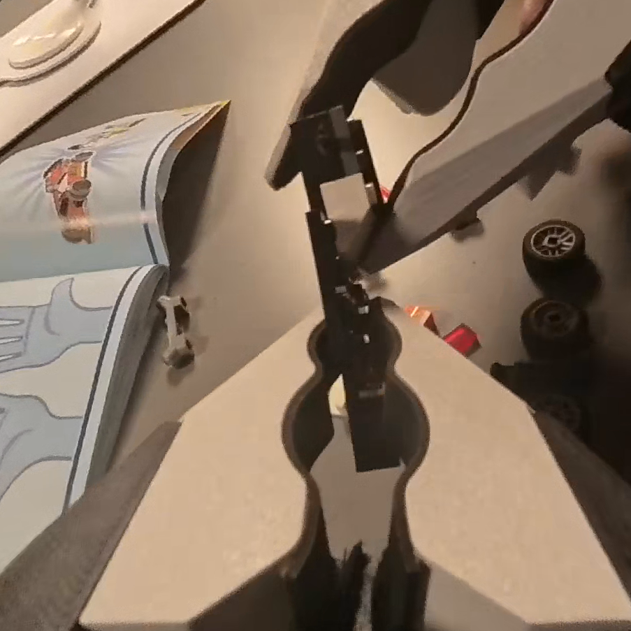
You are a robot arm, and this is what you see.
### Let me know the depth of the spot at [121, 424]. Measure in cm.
approx. 22.5cm

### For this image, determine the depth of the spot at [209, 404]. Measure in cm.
approx. 9.9cm

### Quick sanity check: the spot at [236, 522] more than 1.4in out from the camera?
yes

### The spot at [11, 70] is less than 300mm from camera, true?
no

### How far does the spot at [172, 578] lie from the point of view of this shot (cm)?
approx. 6.7cm

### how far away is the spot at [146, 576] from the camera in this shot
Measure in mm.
approx. 68mm

